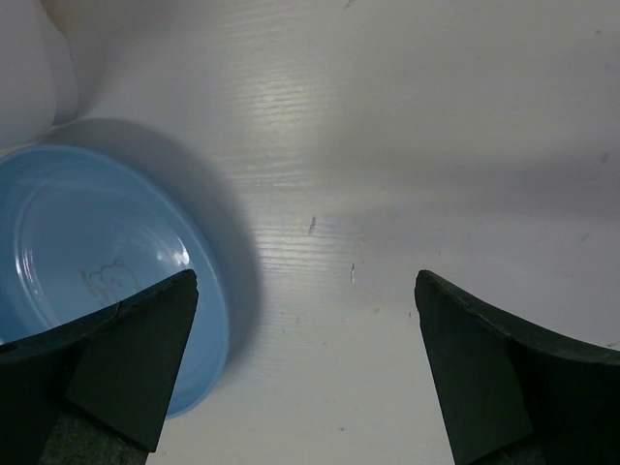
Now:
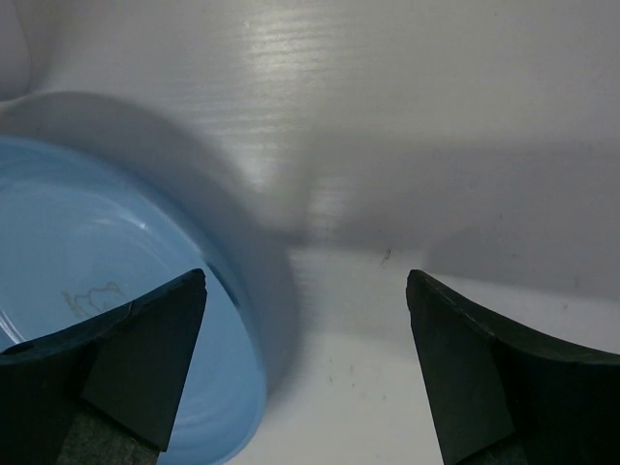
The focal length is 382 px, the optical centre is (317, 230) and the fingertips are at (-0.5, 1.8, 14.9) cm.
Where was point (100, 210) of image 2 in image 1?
[119, 204]
